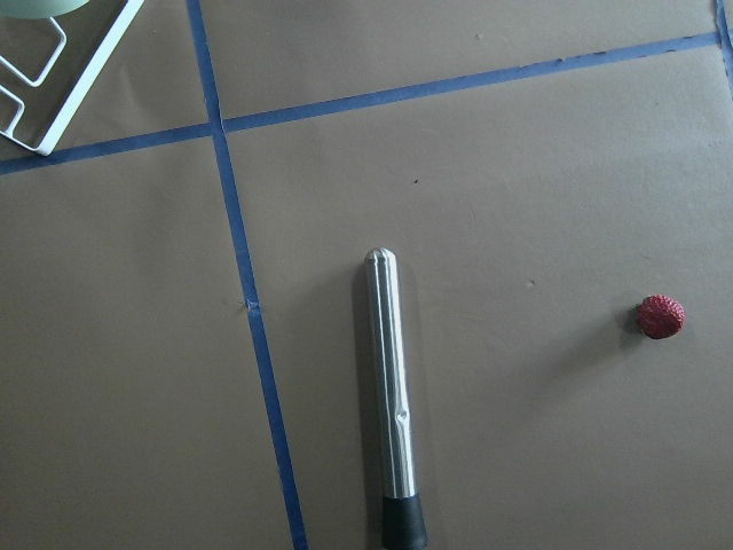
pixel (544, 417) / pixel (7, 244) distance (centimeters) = 41
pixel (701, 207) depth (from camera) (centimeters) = 41
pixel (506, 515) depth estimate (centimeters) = 39
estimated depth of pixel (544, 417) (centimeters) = 40
